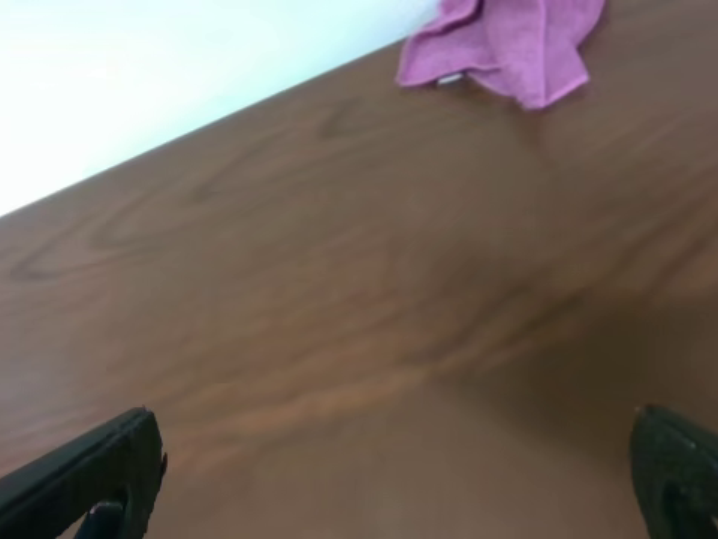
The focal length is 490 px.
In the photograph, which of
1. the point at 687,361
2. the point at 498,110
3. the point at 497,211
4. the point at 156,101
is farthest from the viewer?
the point at 156,101

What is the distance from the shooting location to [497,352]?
0.875 feet

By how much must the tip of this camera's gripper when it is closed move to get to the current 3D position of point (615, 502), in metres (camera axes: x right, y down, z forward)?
(0.109, 0.070, 0.115)

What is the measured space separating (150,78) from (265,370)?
333 mm

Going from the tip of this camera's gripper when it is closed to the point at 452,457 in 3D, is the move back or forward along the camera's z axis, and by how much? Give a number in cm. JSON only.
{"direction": "forward", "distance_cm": 15.1}

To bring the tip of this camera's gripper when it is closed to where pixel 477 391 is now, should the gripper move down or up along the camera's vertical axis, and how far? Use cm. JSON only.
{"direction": "down", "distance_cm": 3.1}

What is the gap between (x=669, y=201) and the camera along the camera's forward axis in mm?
277

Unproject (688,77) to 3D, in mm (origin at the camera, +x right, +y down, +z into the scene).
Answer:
(230, -134, 321)

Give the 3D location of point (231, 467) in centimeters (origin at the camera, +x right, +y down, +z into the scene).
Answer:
(-7.4, 11.6, 28.8)

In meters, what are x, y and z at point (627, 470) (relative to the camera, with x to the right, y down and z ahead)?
(0.123, 0.092, 0.214)

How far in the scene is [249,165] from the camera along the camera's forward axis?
0.442 metres

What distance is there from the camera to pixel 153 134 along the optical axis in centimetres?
52.3

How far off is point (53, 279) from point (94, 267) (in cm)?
4.7

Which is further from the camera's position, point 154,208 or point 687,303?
point 154,208

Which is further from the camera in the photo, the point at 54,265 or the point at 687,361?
the point at 54,265

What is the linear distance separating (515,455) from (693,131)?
23.6 cm

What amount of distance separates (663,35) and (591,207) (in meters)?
0.172

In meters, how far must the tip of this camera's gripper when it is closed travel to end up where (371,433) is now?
0.182

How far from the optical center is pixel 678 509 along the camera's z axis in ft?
0.259

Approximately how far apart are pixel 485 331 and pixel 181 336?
0.218 m

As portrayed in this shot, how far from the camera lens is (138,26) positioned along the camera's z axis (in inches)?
17.59

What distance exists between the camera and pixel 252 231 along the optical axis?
0.393 meters

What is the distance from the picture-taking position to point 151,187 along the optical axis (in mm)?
477

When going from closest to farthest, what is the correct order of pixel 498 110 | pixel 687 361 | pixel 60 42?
pixel 687 361 → pixel 498 110 → pixel 60 42

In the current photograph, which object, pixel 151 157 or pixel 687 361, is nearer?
pixel 687 361

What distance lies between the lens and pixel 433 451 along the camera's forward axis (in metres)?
0.251

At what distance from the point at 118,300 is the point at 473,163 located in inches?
11.88
